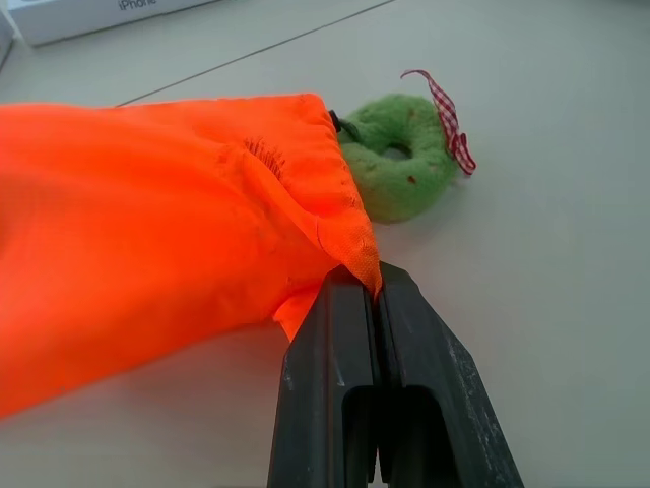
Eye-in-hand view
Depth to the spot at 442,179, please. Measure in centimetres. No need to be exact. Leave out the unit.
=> 17
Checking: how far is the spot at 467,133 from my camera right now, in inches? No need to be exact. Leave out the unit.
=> 8
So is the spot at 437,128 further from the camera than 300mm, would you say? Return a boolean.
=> False
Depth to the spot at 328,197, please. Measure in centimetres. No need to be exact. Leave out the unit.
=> 11
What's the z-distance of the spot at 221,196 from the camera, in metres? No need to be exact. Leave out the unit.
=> 0.13
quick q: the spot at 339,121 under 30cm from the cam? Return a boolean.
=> True
